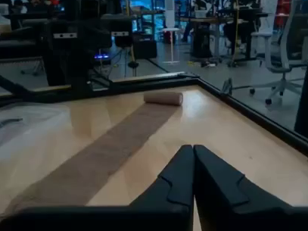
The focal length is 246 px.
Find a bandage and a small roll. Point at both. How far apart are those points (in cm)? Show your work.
Bandage: at (101, 154), depth ≈ 43.6 cm
Small roll: at (162, 98), depth ≈ 65.1 cm
Gap in the image plane ≈ 15.2 cm
Depth gap = 65.1 − 43.6 = 21.5 cm
Straight-line distance = √(gap in the image plane² + depth gap²) = √(15.2² + 21.5²) = 26.3 cm
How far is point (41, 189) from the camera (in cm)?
35.5
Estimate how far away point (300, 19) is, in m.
2.408
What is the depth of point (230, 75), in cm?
386.3
